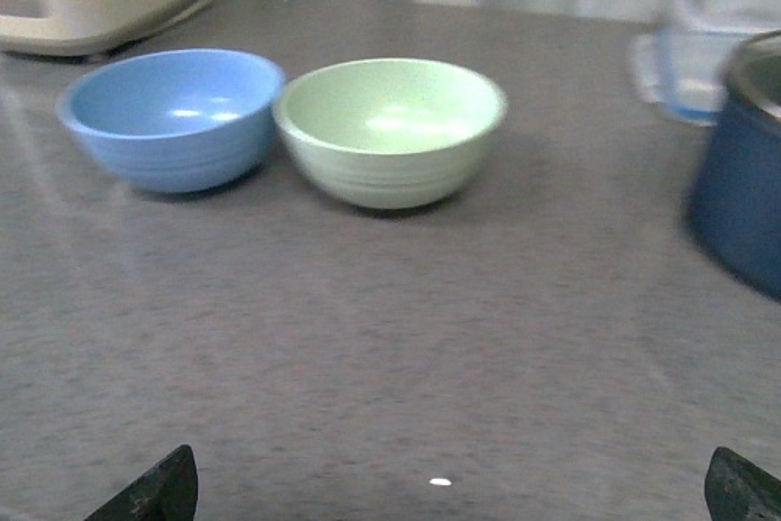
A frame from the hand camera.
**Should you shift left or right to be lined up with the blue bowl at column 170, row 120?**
Left.

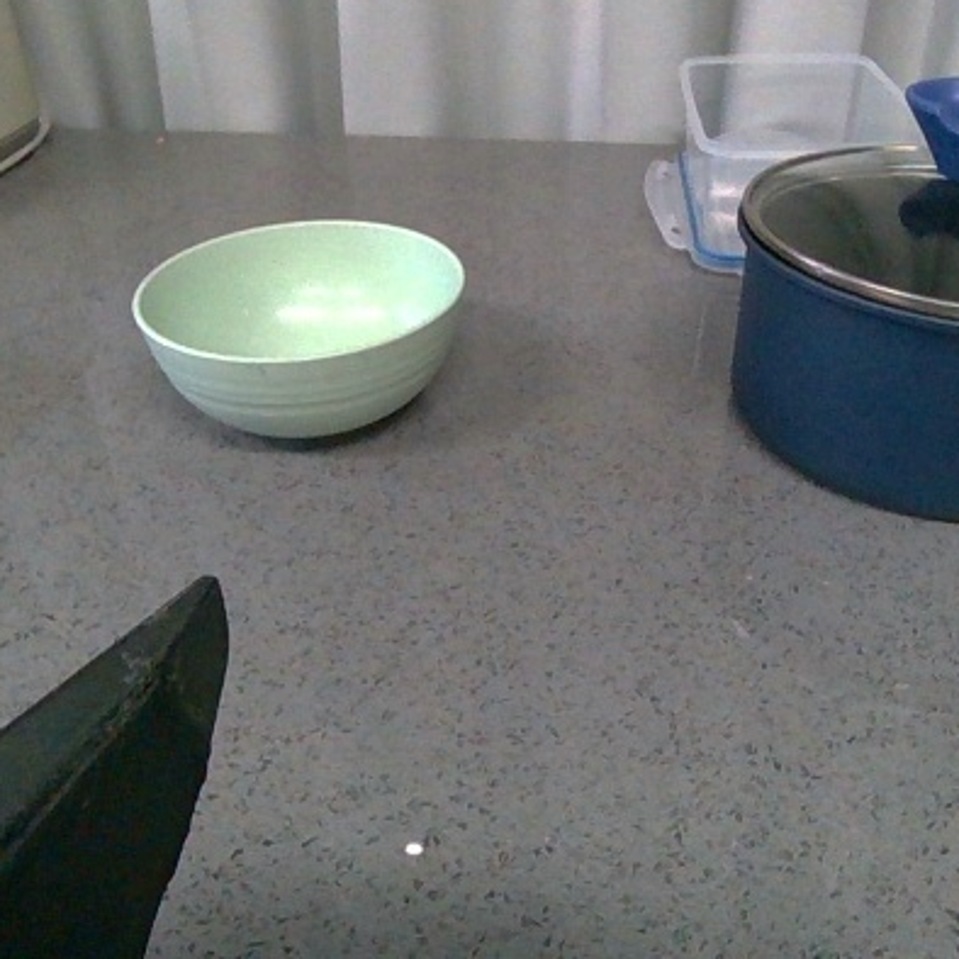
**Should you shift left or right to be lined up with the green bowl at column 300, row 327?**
Left.

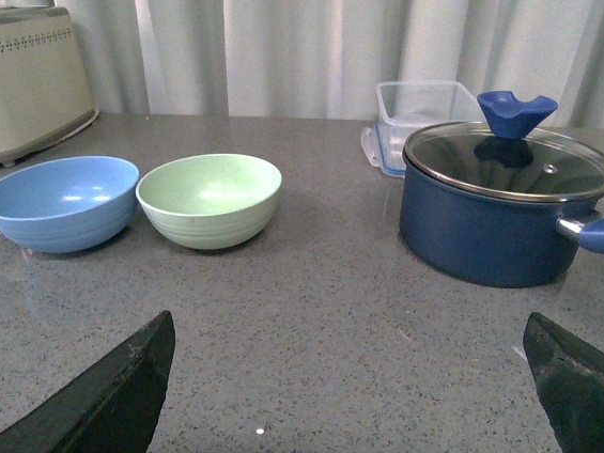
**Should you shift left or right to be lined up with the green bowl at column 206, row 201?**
Left.

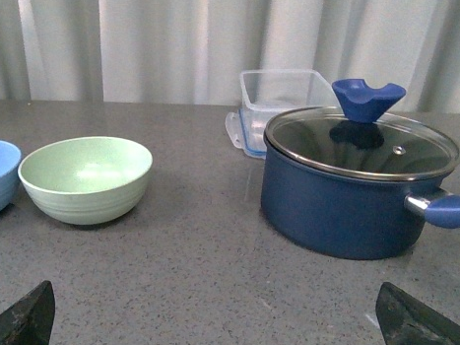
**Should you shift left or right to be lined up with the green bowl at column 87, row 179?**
Left.

